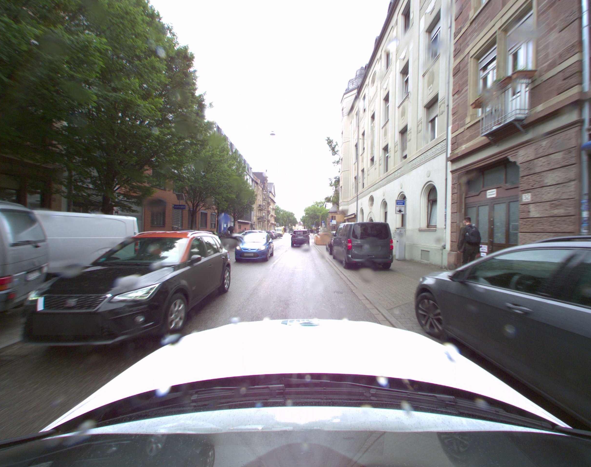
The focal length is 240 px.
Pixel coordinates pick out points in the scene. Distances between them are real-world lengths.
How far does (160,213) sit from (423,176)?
28797 millimetres

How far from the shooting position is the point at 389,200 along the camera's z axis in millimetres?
15427

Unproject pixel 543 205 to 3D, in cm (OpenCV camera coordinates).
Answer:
(572, -63, 541)

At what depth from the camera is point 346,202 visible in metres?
29.1

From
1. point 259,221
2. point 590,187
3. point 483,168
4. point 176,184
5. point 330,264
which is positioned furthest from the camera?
point 259,221

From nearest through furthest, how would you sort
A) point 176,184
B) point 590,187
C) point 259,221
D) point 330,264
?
point 590,187
point 330,264
point 176,184
point 259,221

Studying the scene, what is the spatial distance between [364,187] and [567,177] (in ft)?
56.8

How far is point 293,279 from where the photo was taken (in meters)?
7.43

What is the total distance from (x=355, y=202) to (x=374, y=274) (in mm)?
18054

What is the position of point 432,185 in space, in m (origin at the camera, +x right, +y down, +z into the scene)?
(6.24, -2.18, 10.74)

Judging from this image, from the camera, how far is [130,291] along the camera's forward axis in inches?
117

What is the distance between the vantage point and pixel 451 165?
883 centimetres

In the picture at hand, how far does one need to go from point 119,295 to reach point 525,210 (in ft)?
27.8

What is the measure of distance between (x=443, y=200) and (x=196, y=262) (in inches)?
377

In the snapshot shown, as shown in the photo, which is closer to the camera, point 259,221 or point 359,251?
point 359,251

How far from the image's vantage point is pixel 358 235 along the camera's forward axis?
29.6ft

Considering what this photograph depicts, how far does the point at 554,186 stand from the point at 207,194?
75.7 ft

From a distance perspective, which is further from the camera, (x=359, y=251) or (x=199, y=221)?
(x=199, y=221)

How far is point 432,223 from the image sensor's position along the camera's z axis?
36.6 ft

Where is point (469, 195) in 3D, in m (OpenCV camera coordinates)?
(6.04, -1.30, 8.15)

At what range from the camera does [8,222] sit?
3.41 metres

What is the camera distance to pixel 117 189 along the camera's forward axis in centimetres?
1279
